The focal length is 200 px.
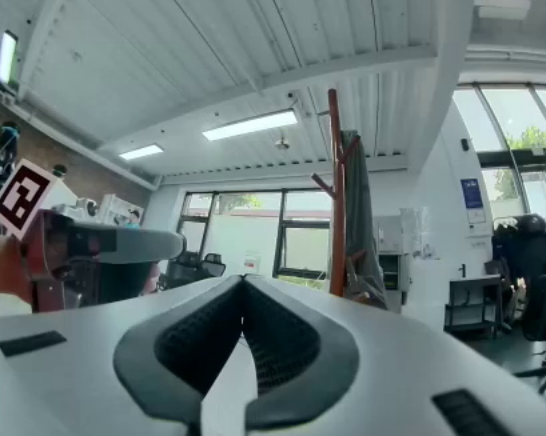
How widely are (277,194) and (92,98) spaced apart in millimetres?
3529

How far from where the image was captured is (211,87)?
1.84 m

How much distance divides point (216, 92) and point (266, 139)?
107.1 centimetres

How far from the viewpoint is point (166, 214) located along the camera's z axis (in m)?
4.29

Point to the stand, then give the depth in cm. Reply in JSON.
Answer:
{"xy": [338, 212], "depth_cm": 51.9}

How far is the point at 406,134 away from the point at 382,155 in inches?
24.13

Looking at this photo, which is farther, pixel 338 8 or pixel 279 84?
pixel 279 84

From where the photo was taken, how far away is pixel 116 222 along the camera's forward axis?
12.062ft

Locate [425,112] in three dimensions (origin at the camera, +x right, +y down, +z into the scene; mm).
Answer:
(1642, -996, 1693)

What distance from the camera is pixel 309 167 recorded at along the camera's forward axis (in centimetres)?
337.0

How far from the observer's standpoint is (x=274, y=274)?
3.60m

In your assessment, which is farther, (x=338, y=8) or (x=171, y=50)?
(x=171, y=50)

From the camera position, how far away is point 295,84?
157.6cm

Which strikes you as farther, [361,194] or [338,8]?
[338,8]

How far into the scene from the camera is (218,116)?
2.32 m

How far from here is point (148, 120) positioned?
7.750ft

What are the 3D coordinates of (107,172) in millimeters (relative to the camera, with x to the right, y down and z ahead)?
(-3554, -813, 3423)

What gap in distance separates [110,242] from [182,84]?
2386mm
